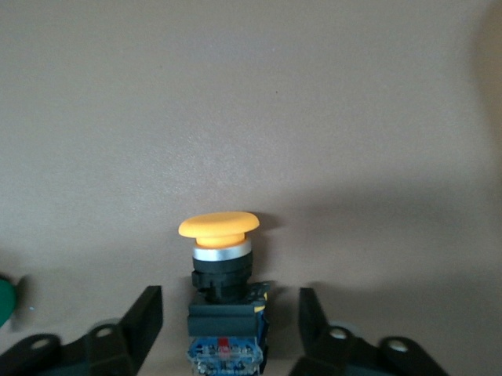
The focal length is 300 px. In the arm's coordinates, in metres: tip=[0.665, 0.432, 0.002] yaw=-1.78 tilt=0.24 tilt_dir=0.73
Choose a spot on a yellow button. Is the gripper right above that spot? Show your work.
Yellow button: at (223, 312)
Spot straight below the gripper: (233, 299)
Offset right in the picture ≈ 0.002 m
Offset up in the picture ≈ 0.002 m
Picture right, in the arm's axes = (cos(yaw), sin(yaw)) = (cos(-1.78), sin(-1.78)) = (-0.208, -0.978)
Picture up, in the arm's axes = (-sin(yaw), cos(yaw)) = (0.978, -0.208)
Move = offset right × picture right + offset up × picture up = 0.002 × (-0.208, -0.978) + 0.002 × (0.978, -0.208) = (0.002, -0.002) m
Target = tip + move = (0.665, 0.432) + (0.002, -0.002) = (0.667, 0.430) m
Length of the move = √(0.002² + (-0.002)²) = 0.003 m
Lined up (within 0.02 m)? 0.003 < 0.02, so yes
